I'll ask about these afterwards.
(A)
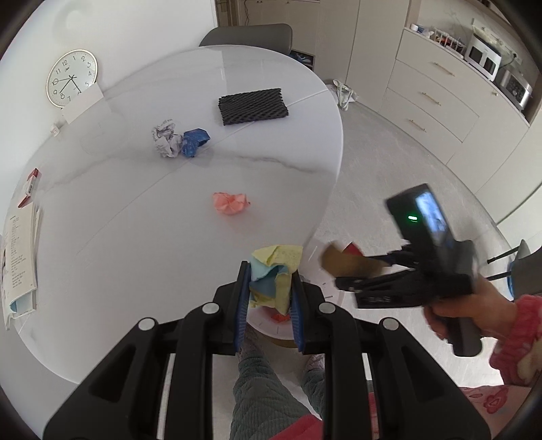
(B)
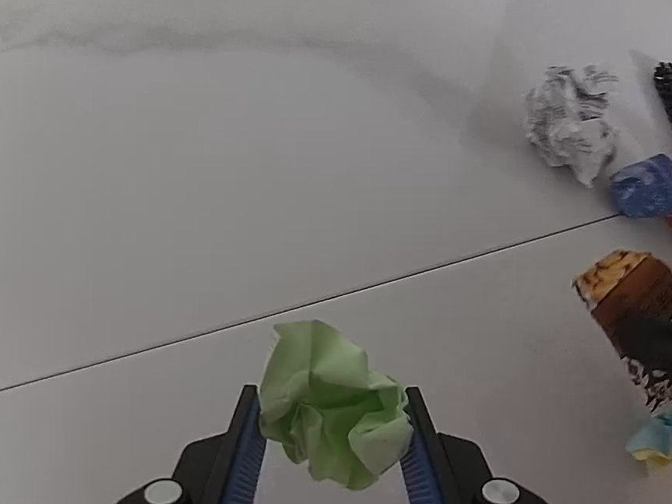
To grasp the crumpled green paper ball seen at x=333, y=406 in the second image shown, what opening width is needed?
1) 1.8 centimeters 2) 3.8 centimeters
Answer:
2
